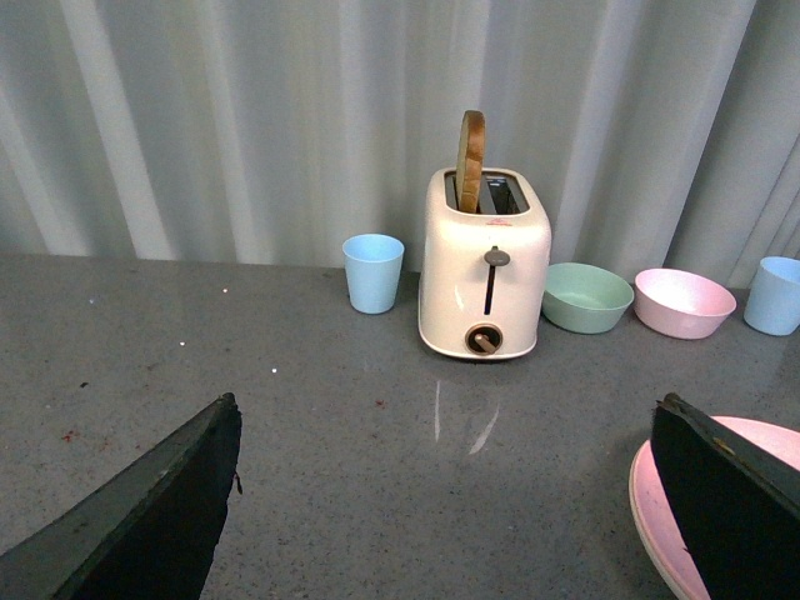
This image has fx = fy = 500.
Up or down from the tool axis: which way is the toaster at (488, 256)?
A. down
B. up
A. down
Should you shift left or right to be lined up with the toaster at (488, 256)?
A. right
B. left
A. right
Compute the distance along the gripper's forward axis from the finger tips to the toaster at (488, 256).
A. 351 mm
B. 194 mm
A. 351 mm
